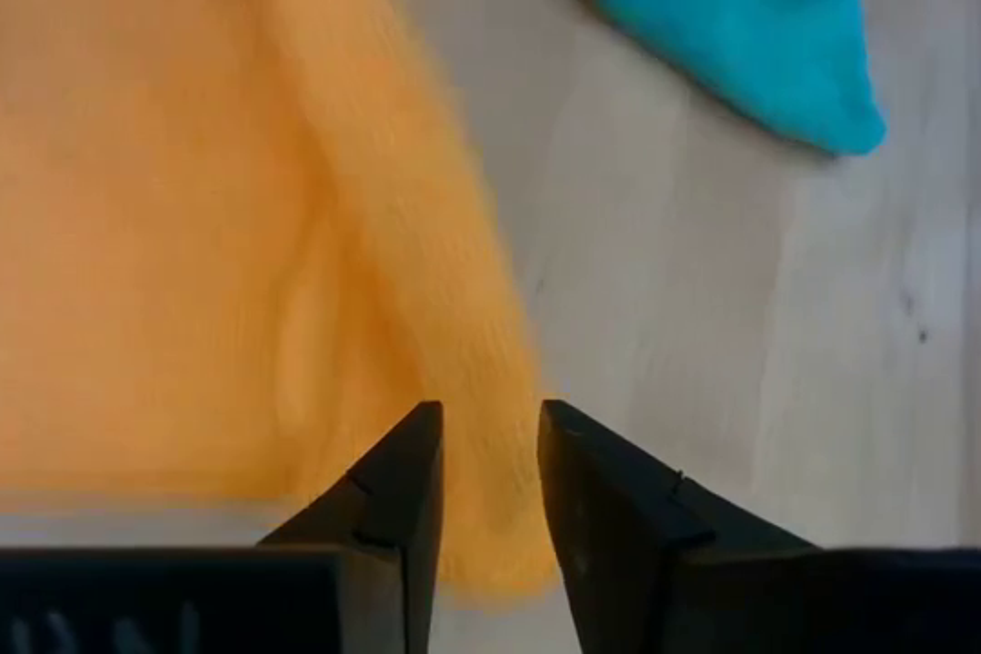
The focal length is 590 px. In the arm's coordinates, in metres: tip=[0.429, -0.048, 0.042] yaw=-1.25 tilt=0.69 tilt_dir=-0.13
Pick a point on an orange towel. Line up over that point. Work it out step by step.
Orange towel: pixel (177, 275)
Where the gripper would land: (409, 450)
Gap right in the picture ≈ -0.059 m
Gap up in the picture ≈ 0.040 m
Picture right, in the arm's axes = (cos(yaw), sin(yaw)) = (cos(-1.25), sin(-1.25)) = (0.315, -0.949)
Picture up, in the arm's axes = (-sin(yaw), cos(yaw)) = (0.949, 0.315)
Move = gap right × picture right + gap up × picture up = -0.059 × (0.315, -0.949) + 0.040 × (0.949, 0.315) = (0.019, 0.069) m
New position = tip + move = (0.429, -0.048) + (0.019, 0.069) = (0.448, 0.021) m
Distance to move = √(0.019² + 0.069²) = 0.072 m
Lined up already (within 0.02 m)? 0.072 ≥ 0.02, so no
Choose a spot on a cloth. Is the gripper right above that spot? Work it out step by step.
Cloth: pixel (774, 51)
Where the gripper would land: (409, 450)
Gap right in the picture ≈ 0.122 m
Gap up in the picture ≈ 0.136 m
Picture right, in the arm's axes = (cos(yaw), sin(yaw)) = (cos(-1.25), sin(-1.25)) = (0.315, -0.949)
Picture up, in the arm's axes = (-sin(yaw), cos(yaw)) = (0.949, 0.315)
Move = gap right × picture right + gap up × picture up = 0.122 × (0.315, -0.949) + 0.136 × (0.949, 0.315) = (0.167, -0.073) m
New position = tip + move = (0.429, -0.048) + (0.167, -0.073) = (0.596, -0.121) m
Distance to move = √(0.167² + (-0.073)²) = 0.182 m
Lined up (within 0.02 m)? 0.182 ≥ 0.02, so no
